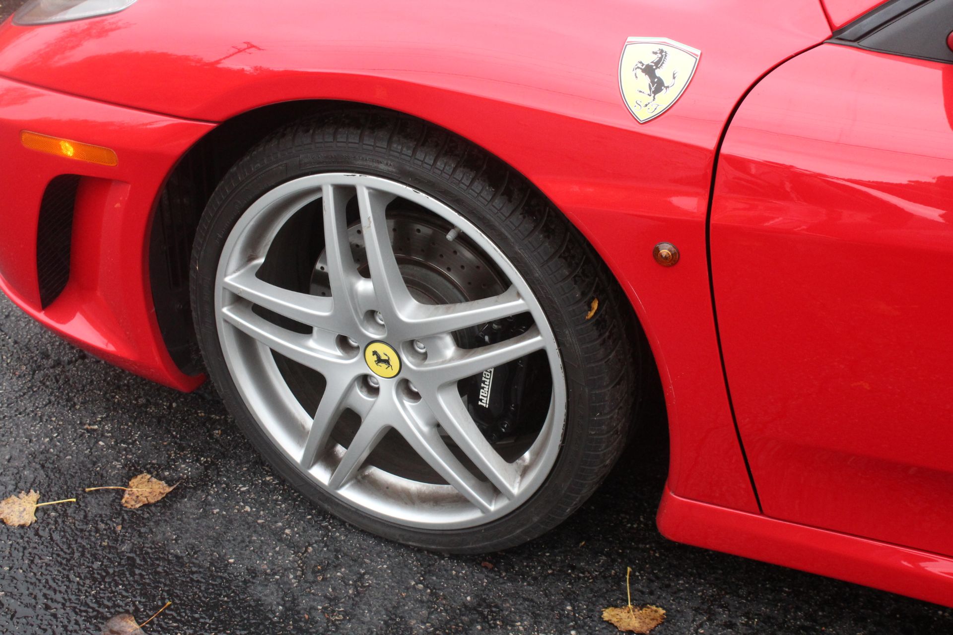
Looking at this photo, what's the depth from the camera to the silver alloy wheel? It's 1.6 m away.
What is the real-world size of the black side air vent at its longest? It measures roughly 0.2 m.
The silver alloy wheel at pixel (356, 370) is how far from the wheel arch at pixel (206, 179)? I get 0.3 m.
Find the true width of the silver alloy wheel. 0.5 m
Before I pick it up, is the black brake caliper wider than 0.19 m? No
